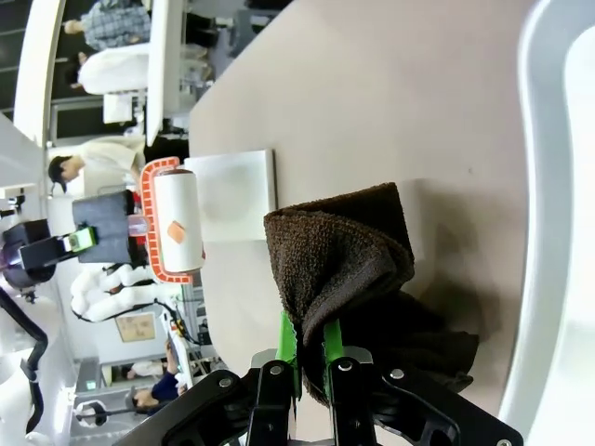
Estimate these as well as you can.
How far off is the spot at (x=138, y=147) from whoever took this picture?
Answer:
I'd say 2.0 metres.
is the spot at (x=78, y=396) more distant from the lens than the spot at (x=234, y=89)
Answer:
Yes
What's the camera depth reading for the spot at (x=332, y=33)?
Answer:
0.3 metres, roughly.
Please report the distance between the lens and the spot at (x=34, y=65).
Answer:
I'd estimate 3.3 metres.
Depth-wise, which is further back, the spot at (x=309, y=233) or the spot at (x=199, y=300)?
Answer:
The spot at (x=199, y=300), by depth.
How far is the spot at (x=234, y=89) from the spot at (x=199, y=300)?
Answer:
I get 1.8 metres.
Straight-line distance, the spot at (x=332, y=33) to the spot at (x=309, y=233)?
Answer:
It comes to 0.2 metres.
